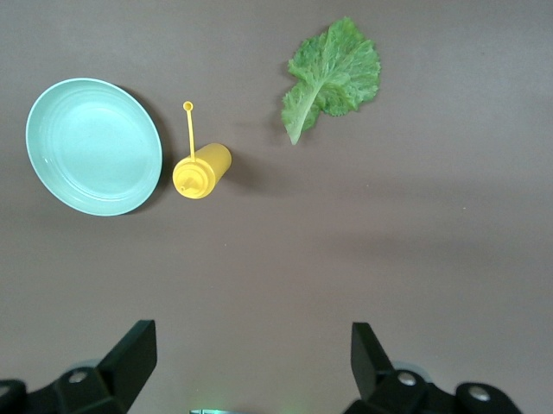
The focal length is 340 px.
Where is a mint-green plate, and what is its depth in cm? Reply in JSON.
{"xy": [93, 147], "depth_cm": 50.0}
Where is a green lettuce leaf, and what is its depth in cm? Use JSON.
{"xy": [333, 76], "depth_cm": 44.5}
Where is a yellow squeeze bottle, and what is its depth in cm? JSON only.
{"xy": [200, 170], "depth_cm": 36.1}
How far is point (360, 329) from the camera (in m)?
0.137
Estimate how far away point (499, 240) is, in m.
0.526
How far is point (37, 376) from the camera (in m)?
0.640
